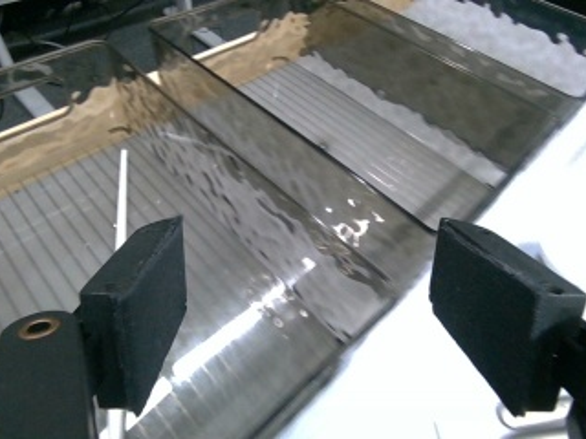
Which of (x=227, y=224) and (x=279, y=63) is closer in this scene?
(x=227, y=224)

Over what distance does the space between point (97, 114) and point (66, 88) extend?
0.099 ft

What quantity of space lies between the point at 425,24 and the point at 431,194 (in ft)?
0.905

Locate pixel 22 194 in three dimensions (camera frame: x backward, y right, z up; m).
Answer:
(-0.269, -0.190, 0.017)

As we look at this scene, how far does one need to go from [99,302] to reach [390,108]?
351 millimetres

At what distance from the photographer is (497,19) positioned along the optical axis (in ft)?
1.404

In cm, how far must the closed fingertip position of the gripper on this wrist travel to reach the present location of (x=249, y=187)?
11.4

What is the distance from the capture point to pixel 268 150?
257 mm

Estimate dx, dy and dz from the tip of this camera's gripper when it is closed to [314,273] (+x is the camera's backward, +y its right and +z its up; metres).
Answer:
(-0.104, 0.007, -0.022)

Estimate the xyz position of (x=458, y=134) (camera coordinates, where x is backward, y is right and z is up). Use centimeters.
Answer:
(-34.1, 13.9, 7.2)

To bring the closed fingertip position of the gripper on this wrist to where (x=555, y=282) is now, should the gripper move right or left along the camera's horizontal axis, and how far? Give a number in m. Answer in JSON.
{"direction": "right", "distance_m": 0.042}

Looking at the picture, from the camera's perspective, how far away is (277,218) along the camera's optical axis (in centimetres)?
21.7

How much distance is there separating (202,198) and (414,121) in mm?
207

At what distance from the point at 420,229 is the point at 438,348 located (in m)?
0.090

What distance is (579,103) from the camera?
29.9 cm

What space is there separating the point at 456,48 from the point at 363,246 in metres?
0.193

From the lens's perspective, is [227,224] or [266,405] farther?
[227,224]

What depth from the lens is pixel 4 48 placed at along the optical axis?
1280 millimetres

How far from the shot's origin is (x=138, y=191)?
282mm

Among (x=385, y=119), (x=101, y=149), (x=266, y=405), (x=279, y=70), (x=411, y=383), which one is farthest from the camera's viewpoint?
(x=279, y=70)

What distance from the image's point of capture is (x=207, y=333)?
0.743ft

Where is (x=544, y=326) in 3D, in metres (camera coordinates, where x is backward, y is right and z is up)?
(-0.069, 0.043, -0.018)

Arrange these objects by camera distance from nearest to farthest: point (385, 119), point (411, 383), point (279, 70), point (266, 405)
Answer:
point (266, 405), point (411, 383), point (385, 119), point (279, 70)

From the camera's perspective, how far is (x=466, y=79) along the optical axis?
313mm

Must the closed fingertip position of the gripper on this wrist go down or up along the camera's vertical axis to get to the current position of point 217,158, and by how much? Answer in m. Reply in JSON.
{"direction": "up", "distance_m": 0.044}

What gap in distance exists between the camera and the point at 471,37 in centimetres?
45.5
